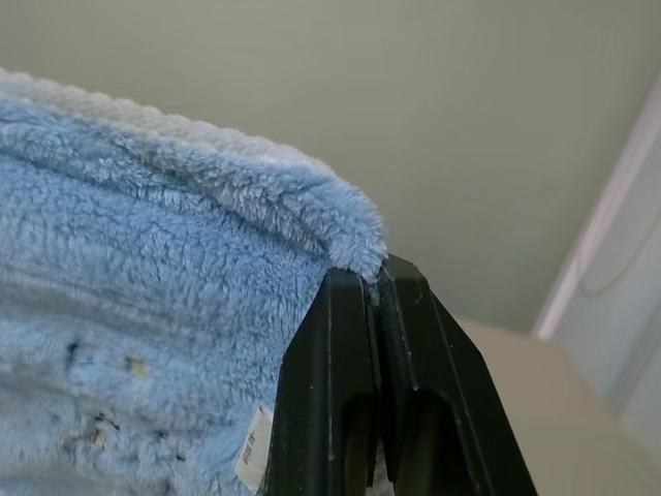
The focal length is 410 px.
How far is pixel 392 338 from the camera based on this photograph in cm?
6.9

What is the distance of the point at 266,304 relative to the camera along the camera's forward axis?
9.9 centimetres

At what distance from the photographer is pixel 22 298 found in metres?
0.102

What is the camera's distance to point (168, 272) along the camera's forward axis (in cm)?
9.6

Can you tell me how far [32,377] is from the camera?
10.9 cm

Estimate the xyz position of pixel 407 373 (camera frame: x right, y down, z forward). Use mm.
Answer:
(12, 20, 63)

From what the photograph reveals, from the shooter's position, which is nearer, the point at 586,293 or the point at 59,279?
the point at 59,279

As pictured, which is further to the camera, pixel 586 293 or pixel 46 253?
pixel 586 293

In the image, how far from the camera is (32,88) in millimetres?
91

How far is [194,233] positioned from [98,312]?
0.034 m

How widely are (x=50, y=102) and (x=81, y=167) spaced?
16 millimetres

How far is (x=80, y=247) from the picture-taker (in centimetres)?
9.5

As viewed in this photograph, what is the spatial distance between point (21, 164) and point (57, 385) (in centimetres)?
5.9

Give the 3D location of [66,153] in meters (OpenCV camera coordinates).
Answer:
(-0.059, -0.021, 0.091)

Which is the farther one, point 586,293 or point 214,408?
point 586,293

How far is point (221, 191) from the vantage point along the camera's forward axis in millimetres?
93

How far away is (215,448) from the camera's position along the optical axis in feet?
0.339

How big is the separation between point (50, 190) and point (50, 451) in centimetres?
7.4

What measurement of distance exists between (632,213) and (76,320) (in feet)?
2.854

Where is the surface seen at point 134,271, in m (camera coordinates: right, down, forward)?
(-0.046, 0.006, 0.096)

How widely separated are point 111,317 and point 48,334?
0.019 metres
